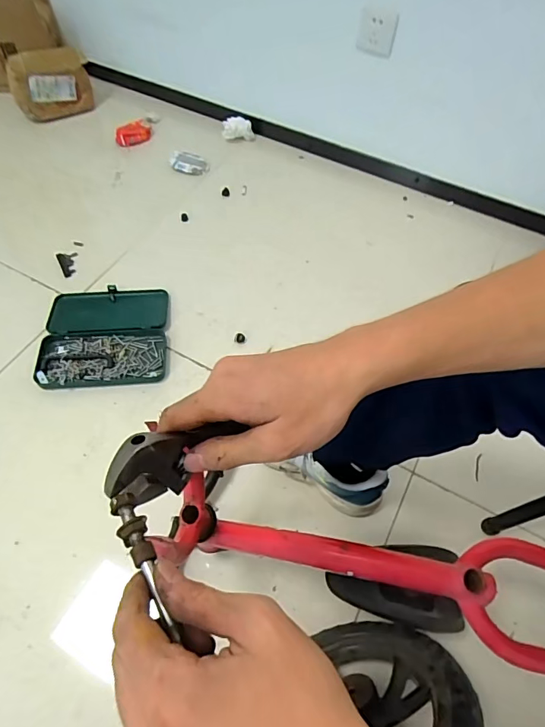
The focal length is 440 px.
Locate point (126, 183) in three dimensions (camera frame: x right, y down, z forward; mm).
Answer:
(-382, -471, 1157)

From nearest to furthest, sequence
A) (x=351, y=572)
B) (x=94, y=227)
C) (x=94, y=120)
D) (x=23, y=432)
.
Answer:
(x=351, y=572), (x=23, y=432), (x=94, y=227), (x=94, y=120)

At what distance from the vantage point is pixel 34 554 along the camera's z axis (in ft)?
2.296

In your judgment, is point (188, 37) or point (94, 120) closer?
point (188, 37)

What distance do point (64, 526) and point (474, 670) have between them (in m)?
0.933

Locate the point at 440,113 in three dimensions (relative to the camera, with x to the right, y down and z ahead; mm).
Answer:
(417, -622, 1097)

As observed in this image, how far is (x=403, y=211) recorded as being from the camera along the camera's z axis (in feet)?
3.950

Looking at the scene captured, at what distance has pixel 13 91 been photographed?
1191 mm

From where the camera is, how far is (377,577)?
1.656ft

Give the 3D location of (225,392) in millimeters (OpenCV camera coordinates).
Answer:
(-27, 17, 253)

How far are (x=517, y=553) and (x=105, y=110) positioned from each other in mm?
1399

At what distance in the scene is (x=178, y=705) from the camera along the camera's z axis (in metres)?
0.165

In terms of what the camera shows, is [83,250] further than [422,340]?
Yes

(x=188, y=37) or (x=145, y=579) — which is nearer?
(x=145, y=579)

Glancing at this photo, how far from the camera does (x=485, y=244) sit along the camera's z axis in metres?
1.161

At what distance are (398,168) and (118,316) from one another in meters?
0.864

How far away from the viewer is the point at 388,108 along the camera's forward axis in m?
1.088

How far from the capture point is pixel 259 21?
96.1 cm

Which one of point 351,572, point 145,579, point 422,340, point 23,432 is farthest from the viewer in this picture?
point 23,432

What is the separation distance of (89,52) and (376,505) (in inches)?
57.64

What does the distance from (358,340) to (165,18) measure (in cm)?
113.9

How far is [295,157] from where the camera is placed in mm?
1253

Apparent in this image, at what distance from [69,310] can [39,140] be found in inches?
23.85
